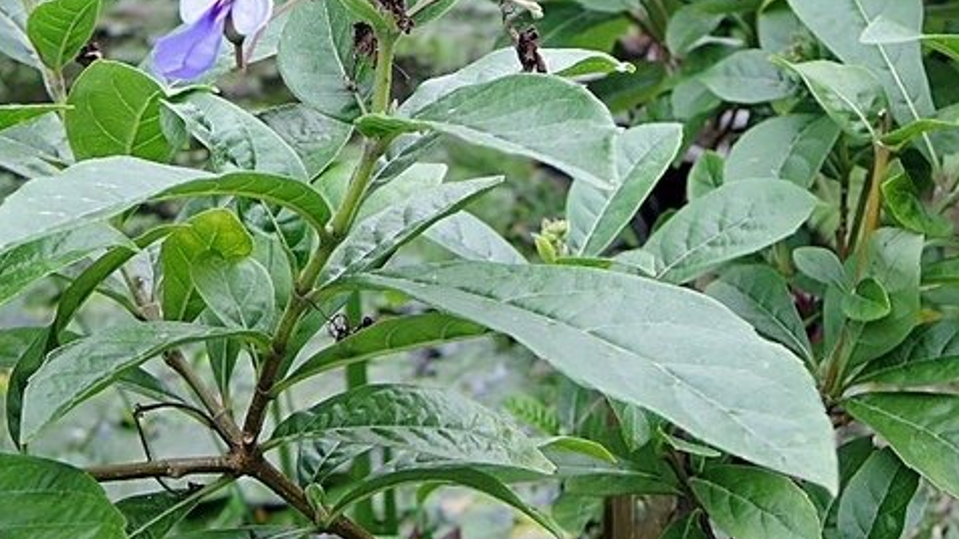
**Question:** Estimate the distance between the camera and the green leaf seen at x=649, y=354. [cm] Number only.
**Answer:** 64.3

